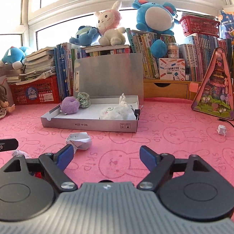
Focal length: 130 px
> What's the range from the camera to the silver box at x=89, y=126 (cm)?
approximately 35.9 cm
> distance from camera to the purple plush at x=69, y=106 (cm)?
approximately 46.9 cm
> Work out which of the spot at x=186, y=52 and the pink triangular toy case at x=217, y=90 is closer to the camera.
the pink triangular toy case at x=217, y=90
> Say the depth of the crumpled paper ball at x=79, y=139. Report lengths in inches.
approximately 10.9 in
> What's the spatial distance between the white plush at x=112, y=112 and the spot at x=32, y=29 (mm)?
approximately 960 mm
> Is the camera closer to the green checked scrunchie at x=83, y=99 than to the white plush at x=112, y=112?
nope
